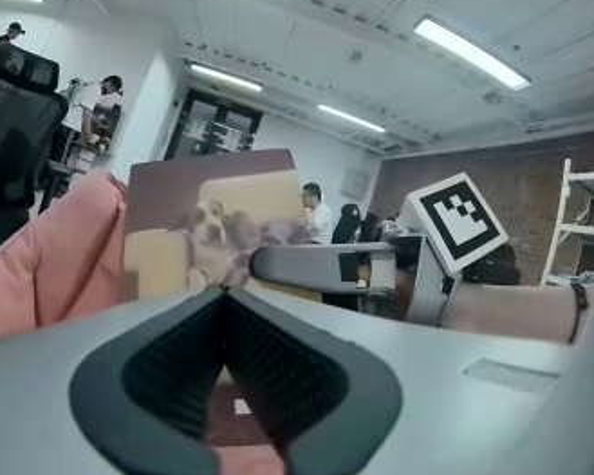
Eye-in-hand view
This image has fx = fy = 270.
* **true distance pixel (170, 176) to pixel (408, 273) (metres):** 0.21
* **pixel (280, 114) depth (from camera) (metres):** 4.80
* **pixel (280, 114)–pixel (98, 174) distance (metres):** 4.75
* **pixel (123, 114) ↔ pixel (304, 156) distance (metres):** 3.33
